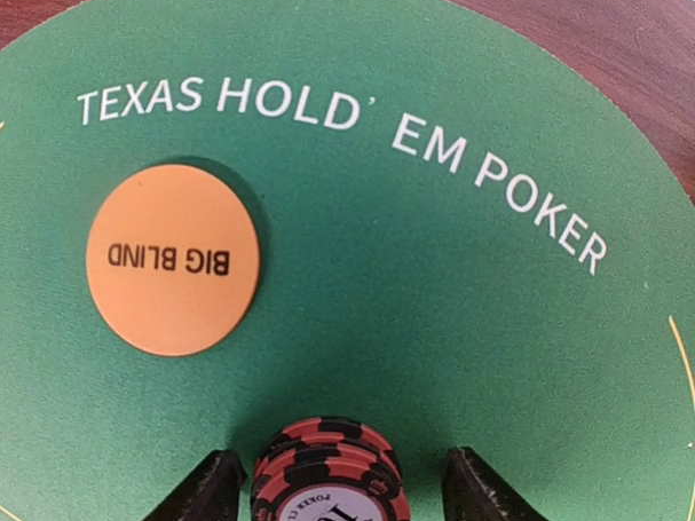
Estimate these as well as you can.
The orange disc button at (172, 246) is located 0.07 m from the end effector's fingertips.
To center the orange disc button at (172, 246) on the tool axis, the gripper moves 0.04 m left and 0.05 m up.
